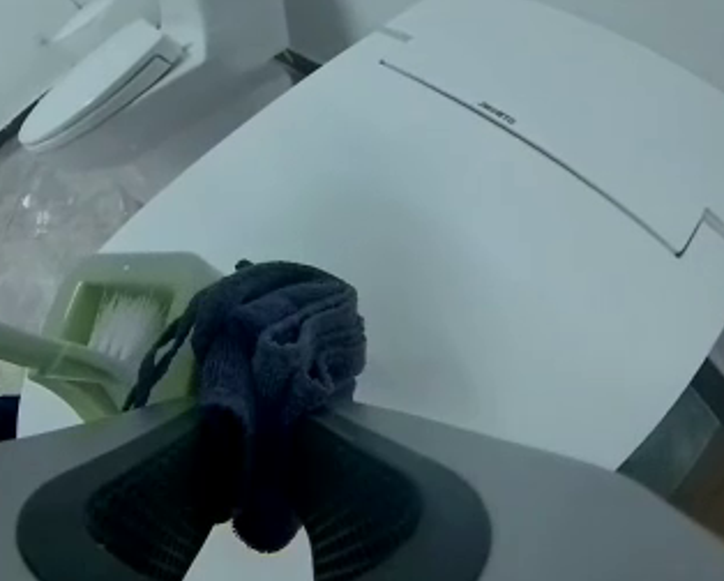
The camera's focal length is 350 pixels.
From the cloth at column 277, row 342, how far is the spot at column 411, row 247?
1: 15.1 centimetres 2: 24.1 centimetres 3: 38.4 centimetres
1
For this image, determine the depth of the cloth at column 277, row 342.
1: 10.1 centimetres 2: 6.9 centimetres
1
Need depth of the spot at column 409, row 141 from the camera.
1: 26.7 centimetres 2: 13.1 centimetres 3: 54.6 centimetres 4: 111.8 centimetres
1
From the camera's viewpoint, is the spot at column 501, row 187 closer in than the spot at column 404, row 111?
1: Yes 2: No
1
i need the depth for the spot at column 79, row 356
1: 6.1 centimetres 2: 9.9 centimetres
2
